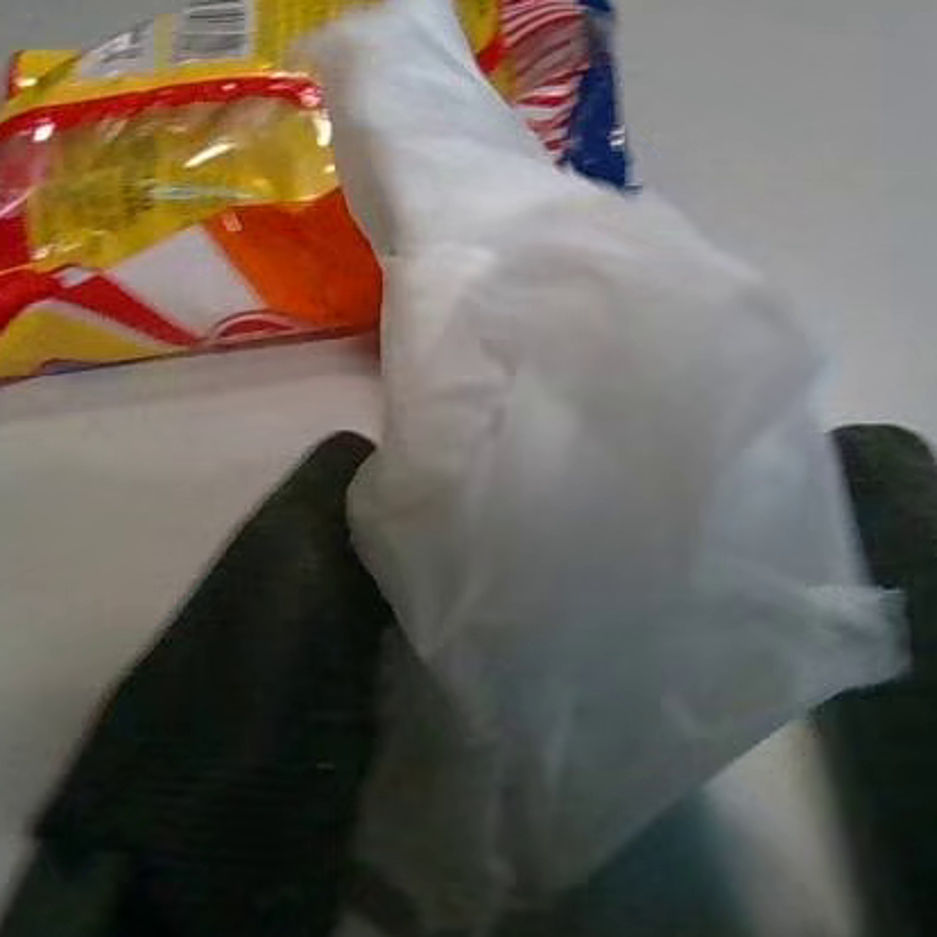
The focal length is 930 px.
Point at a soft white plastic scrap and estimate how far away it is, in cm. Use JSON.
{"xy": [576, 546], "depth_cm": 6.7}
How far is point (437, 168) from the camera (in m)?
0.09
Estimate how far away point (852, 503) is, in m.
0.08
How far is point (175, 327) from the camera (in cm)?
14.0
